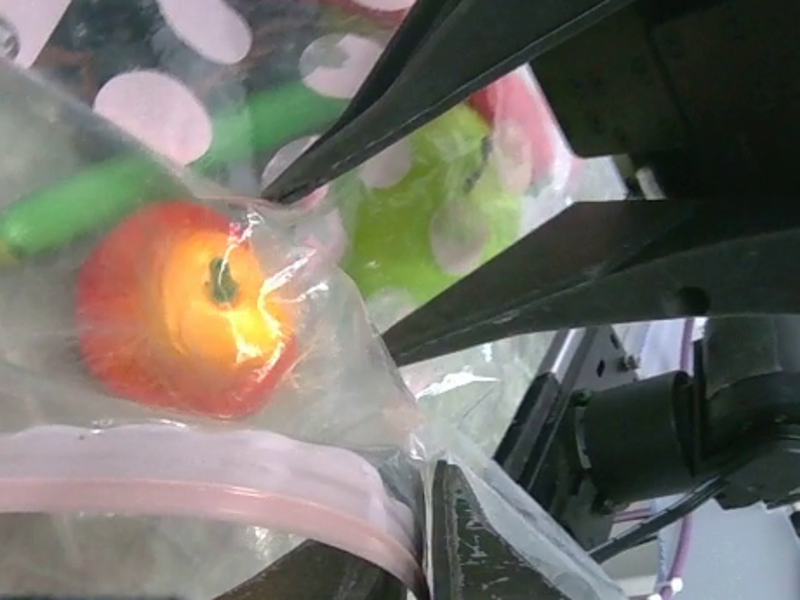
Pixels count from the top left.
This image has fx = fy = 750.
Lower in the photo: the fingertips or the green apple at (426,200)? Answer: The fingertips
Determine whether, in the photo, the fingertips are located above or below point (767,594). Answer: Above
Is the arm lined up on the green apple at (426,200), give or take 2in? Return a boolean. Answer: True
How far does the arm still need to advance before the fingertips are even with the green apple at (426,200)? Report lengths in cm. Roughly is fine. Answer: 12
